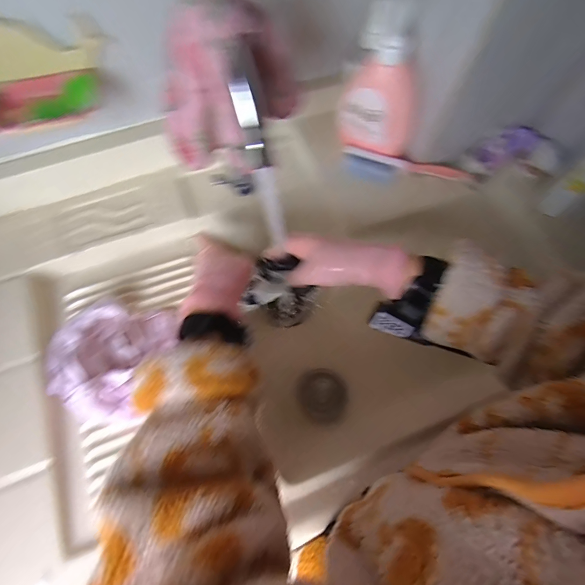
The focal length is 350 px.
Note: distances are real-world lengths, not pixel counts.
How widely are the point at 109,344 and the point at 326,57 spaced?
0.52 m

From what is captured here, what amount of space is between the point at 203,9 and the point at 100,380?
39.1cm

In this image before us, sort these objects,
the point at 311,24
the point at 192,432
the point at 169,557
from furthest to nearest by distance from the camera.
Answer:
1. the point at 311,24
2. the point at 192,432
3. the point at 169,557

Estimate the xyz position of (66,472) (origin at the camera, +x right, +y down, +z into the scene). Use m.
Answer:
(-0.268, 0.213, 0.411)

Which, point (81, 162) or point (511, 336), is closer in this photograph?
point (511, 336)

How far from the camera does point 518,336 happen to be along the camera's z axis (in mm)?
316

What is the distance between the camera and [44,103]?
1.403ft

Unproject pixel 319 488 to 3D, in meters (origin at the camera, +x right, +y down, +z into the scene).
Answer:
(0.031, 0.221, 0.390)

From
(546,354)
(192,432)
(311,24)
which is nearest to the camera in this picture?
(192,432)

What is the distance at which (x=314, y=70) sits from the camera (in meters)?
0.55

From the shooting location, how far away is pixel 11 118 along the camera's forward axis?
0.42 meters

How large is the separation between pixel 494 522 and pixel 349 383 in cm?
44.8

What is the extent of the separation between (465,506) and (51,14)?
796mm

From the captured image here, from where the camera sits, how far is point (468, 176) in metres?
0.52

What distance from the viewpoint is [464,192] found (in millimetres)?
523

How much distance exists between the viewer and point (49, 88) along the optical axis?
428 millimetres

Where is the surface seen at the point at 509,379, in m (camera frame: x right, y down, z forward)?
(0.209, 0.084, 0.334)

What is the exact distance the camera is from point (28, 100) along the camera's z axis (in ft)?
1.39

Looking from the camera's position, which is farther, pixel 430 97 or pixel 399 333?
pixel 430 97

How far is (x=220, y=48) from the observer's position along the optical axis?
25.8cm

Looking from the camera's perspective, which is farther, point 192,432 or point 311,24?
point 311,24

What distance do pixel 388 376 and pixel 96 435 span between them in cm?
42.5
